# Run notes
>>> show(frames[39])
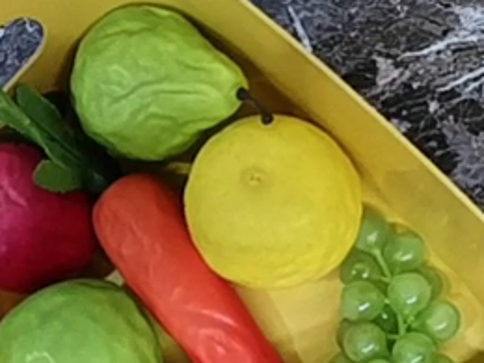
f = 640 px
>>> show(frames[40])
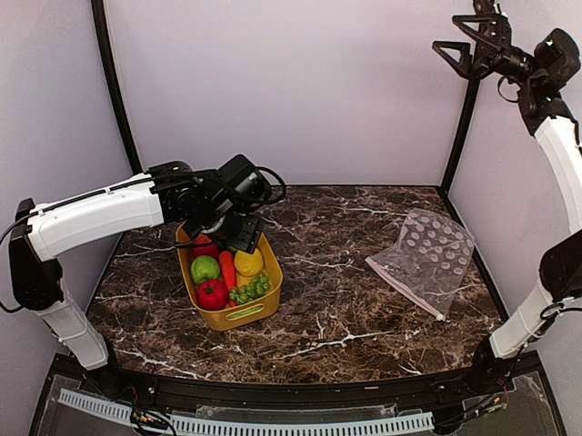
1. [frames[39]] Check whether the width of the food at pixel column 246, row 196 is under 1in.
no
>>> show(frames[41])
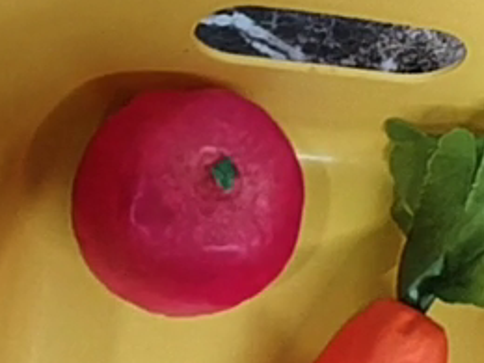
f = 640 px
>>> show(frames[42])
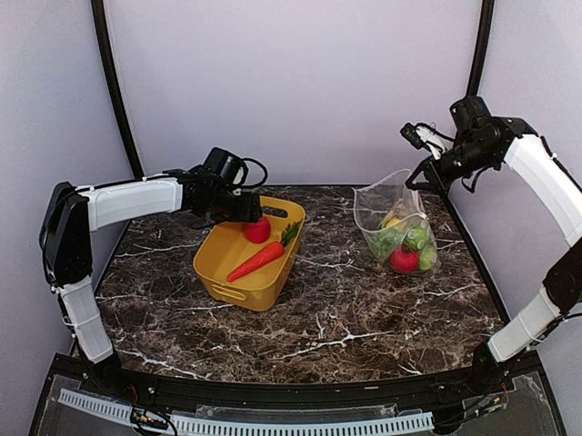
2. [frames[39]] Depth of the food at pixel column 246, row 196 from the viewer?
approximately 9.5in
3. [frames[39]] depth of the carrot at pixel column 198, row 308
approximately 10.5in
